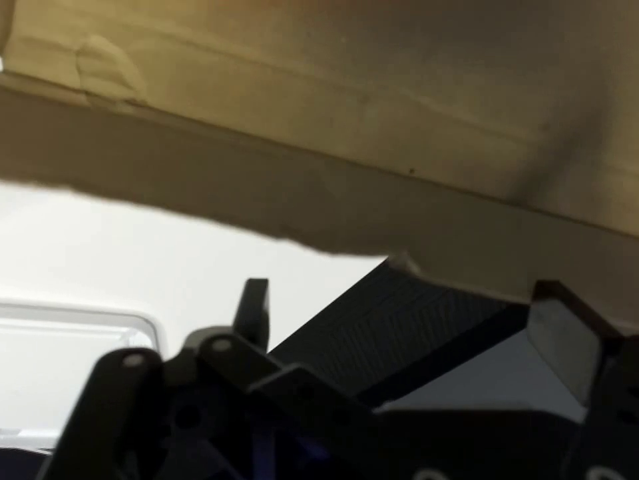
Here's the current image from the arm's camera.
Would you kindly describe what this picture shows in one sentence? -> A close-up view shows a piece of brown cardboard with an uneven edge across the top, a black gripper along the bottom, and a white surface with a clear, rounded-corner plastic object at the left.
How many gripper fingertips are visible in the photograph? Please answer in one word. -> Two
Estimate depth: the surface at (56, 209). Tell me briefly. -> Roughly 32.8cm.
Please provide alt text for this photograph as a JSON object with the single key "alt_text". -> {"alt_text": "Brown cardboard with a rough edge above a dark gripper, with a white surface and a clear plastic item at the left."}
Let me know the depth of the point @ (11, 373). Answer in a sentence. -> The depth is 46.8cm.
Please tell me the depth of the surface at (14, 412) as seen from the camera. Tell me briefly. -> 52.8cm or so.
Which is farther out, the surface at (535, 301) or the surface at (206, 406)? Answer in a sentence. -> That would be the surface at (535, 301).
